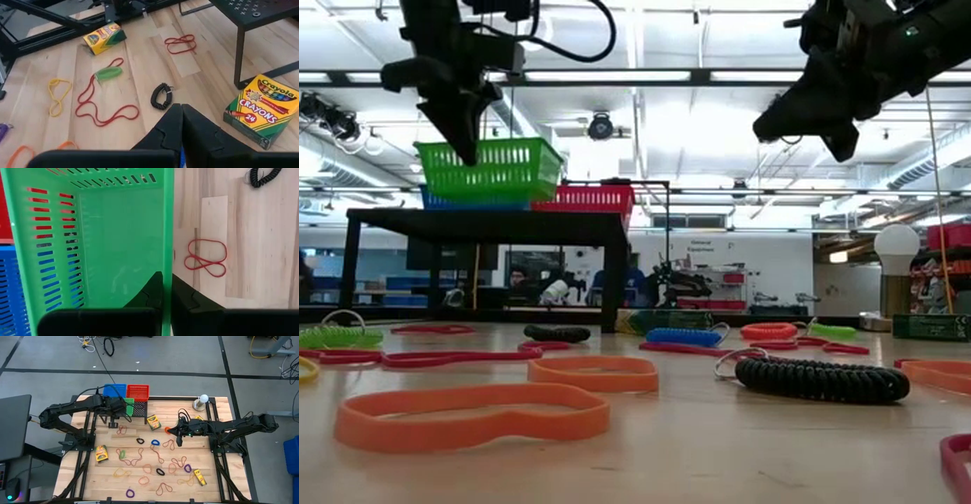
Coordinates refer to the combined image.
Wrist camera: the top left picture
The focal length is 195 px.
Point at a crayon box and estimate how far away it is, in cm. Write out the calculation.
Pixel: (265, 109)
Endpoints: (242, 90), (286, 124)
Size in pixels = √((286 − 242)² + (124 − 90)²) = 56 px
Real size ≈ 7.5 cm
Depth = focal length × real size / size in pixels = 195 × 7.5 / 56 = 26.1 cm
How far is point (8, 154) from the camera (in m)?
0.346
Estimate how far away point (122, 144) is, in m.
0.313
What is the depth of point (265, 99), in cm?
28.5
